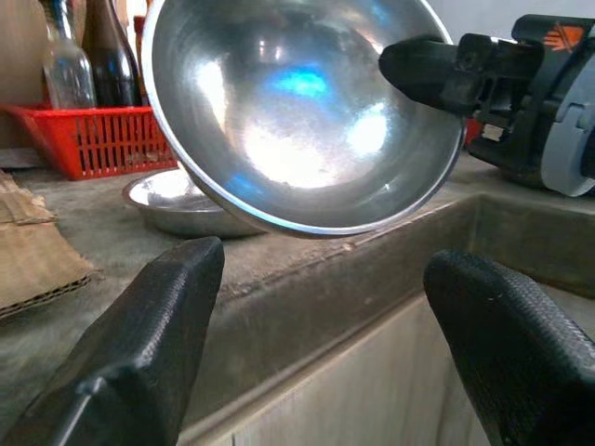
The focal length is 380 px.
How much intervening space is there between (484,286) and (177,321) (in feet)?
0.197

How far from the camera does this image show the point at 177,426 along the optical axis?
6.9cm

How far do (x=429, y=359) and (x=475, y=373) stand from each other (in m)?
0.404

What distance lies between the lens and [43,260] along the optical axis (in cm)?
22.4

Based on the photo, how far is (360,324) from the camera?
314 millimetres

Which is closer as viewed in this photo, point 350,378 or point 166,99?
point 166,99

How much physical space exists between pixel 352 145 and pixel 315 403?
8.17 inches

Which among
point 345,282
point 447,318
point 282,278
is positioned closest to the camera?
point 447,318

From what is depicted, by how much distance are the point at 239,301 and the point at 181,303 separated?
0.147 meters

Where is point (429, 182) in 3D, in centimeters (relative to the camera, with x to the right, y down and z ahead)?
(6.4, -2.0, 18.8)

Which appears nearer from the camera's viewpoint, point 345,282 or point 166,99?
point 166,99

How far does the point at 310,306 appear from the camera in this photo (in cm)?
25.8

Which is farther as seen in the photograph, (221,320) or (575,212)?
(575,212)

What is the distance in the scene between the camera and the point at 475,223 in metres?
0.424

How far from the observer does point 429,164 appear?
0.647ft

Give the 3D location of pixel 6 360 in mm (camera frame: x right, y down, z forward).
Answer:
(-121, 56, 153)

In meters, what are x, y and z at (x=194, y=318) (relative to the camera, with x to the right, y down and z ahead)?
(-0.022, 0.020, 0.077)

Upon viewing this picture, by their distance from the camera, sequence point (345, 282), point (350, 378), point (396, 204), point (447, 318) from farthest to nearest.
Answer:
point (350, 378) > point (345, 282) > point (396, 204) > point (447, 318)

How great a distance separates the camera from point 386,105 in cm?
21.7

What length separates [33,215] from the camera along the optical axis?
0.977 ft

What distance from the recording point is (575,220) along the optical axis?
1.183 feet

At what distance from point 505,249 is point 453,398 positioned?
0.845ft
